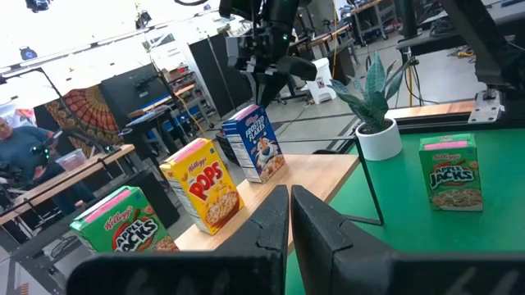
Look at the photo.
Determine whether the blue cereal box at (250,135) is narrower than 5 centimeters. no
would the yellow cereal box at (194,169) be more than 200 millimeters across no
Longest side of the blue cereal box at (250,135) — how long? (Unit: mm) About 128 millimeters.
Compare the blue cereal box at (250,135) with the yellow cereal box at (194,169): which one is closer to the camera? The nearer one is the yellow cereal box.
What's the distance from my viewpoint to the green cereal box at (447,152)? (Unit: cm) 39.5 centimeters, roughly.
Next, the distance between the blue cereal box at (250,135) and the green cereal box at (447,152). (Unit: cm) Close to 30.4 centimeters.
